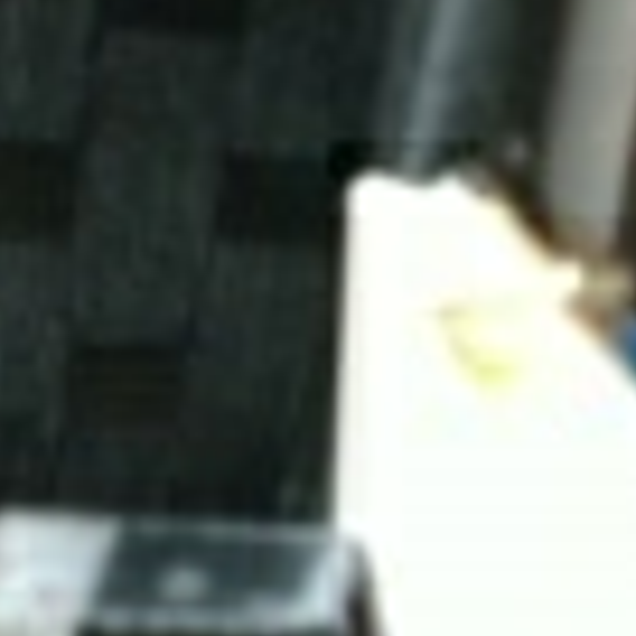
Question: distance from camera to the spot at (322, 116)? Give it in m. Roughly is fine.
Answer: around 0.39 m

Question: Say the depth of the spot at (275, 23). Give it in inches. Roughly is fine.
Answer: around 15 in

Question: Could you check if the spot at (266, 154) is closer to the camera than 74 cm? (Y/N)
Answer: Y

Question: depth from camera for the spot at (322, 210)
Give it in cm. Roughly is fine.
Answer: around 40 cm

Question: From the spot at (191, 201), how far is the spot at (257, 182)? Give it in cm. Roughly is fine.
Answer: around 2 cm

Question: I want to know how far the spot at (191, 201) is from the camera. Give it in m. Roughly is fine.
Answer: around 0.39 m

